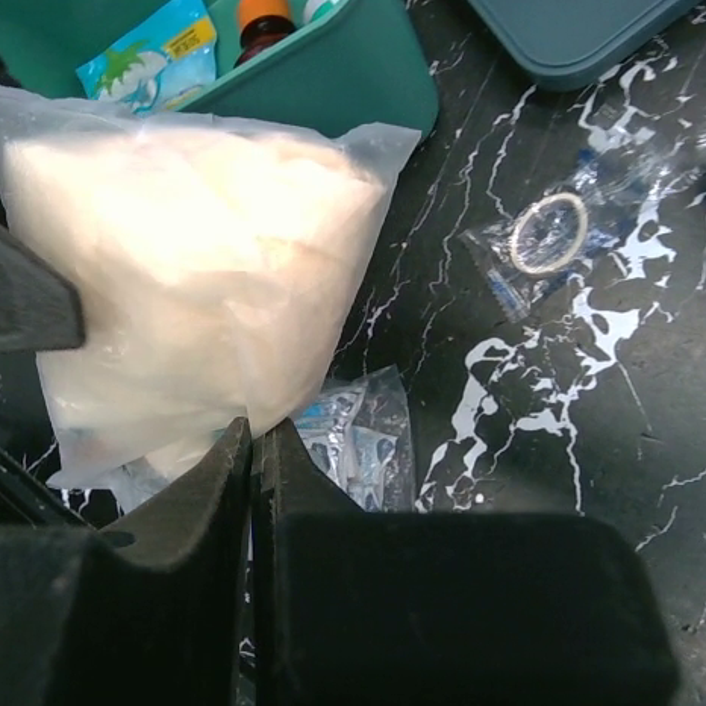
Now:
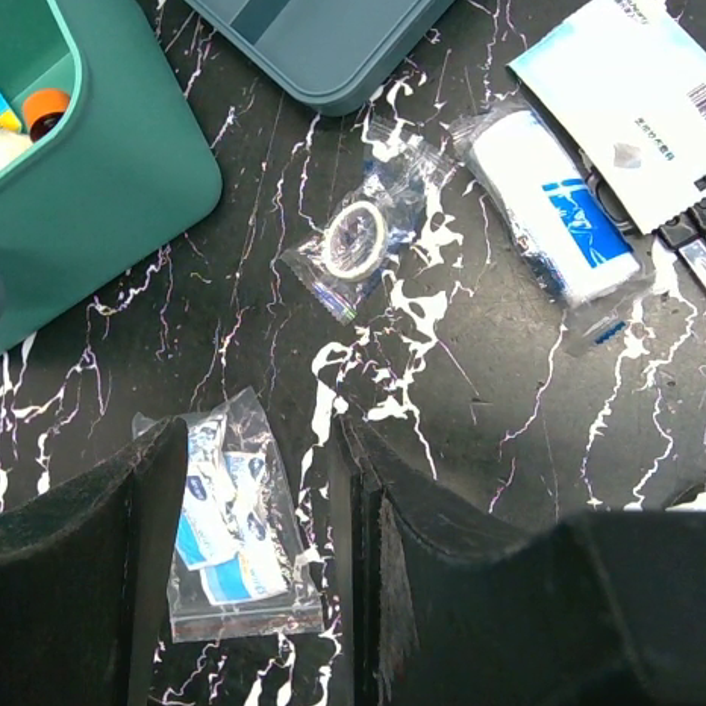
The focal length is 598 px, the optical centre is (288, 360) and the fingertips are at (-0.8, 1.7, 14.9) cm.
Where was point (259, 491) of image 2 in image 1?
[383, 474]
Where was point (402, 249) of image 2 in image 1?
[599, 253]
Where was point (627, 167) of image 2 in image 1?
out of view
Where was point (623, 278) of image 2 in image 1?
out of view
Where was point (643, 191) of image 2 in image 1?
out of view
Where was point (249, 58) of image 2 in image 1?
[476, 10]
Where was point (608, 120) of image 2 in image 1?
out of view
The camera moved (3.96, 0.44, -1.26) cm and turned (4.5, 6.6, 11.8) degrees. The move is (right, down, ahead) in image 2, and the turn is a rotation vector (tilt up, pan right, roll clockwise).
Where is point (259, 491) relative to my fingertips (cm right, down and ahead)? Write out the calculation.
Same point in image 1: (383, 474)
Lens distortion: small
Corrected for the turn = (383, 474) rotated by (-4.5, -6.6, -11.8) degrees = (341, 506)
Shift in x = 341 − 259 = 82 px
Pixels from centre = 341 − 288 = 53 px
Depth = (focal length × move right − pixels from centre × move ahead) ÷ shift = (598 × 3.96 − 53 × (-1.26)) ÷ 82 = (2368.08 − (-66.78)) ÷ 82 = 2434.86 ÷ 82 = 29.7 cm
Right of the camera = (x − centre x) × depth ÷ focal length = (259 − 288) × 29.7 ÷ 598 = -1.4 cm
Down from the camera = (y − centre y) × depth ÷ focal length = (491 − 360) × 29.7 ÷ 598 = 6.5 cm
From the fingertips = (right, down, depth) − fingertips = (-1.4, 6.5, 29.7) − (-0.8, 1.7, 14.9) = (-0.6, 4.8, 14.8) cm
Is that point where the fingertips would close? no
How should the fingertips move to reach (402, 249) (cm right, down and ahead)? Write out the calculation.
Same point in image 1: (599, 253)
Lens distortion: small
Corrected for the turn = (599, 253) rotated by (-4.5, -6.6, -11.8) degrees = (491, 254)
Shift in x = 491 − 402 = 89 px
Pixels from centre = 491 − 288 = 203 px
Depth = (focal length × move right − pixels from centre × move ahead) ÷ shift = (598 × 3.96 − 203 × (-1.26)) ÷ 89 = (2368.08 − (-255.78)) ÷ 89 = 2623.86 ÷ 89 = 29.5 cm
Right of the camera = (x − centre x) × depth ÷ focal length = (402 − 288) × 29.5 ÷ 598 = 5.6 cm
Down from the camera = (y − centre y) × depth ÷ focal length = (249 − 360) × 29.5 ÷ 598 = -5.5 cm
From the fingertips = (right, down, depth) − fingertips = (5.6, -5.5, 29.5) − (-0.8, 1.7, 14.9) = (6.4, -7.2, 14.6) cm
Is that point where the fingertips would close? no
